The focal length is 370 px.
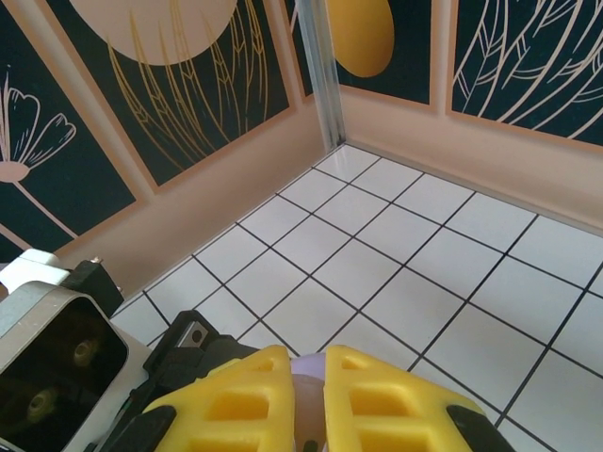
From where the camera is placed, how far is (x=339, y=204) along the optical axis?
675 mm

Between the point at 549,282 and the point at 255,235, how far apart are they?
1.470 ft

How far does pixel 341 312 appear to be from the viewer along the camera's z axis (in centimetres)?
51.5

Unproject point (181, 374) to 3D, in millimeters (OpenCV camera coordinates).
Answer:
(-48, 58, 149)

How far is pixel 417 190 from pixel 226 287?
0.37 meters

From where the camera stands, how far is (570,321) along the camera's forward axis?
1.430ft

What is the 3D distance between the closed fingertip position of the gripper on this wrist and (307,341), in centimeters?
41.8

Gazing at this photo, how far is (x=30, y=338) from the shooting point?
0.336 ft

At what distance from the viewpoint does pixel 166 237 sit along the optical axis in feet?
2.27

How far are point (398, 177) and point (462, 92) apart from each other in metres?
0.18

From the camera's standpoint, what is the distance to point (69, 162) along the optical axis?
21.15 inches

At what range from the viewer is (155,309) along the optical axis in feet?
1.94

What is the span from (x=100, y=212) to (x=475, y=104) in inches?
24.26

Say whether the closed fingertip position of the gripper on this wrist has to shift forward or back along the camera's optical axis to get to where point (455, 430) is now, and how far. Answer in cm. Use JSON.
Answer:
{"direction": "back", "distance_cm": 3.7}

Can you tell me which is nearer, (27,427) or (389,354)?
(27,427)

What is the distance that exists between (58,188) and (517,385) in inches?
25.61

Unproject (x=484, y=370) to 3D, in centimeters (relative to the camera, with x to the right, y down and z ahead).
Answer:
(20.8, 16.0, 41.9)

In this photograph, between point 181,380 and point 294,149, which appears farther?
point 294,149

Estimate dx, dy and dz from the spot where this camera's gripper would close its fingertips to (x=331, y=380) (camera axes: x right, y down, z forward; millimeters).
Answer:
(4, -5, -21)

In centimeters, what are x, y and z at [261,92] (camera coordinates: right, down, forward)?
(-7.5, -26.0, 70.3)

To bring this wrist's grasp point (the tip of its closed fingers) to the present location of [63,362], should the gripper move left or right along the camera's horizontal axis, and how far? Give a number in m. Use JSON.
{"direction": "left", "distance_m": 0.074}

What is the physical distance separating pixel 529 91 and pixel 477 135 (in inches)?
4.28

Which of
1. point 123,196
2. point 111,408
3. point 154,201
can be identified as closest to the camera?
point 111,408

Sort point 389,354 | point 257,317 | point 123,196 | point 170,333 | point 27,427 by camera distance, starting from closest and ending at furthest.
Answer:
point 27,427
point 170,333
point 389,354
point 257,317
point 123,196

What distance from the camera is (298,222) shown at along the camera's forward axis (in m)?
0.67

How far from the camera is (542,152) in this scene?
1.760 feet

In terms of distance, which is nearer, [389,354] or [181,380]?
[181,380]
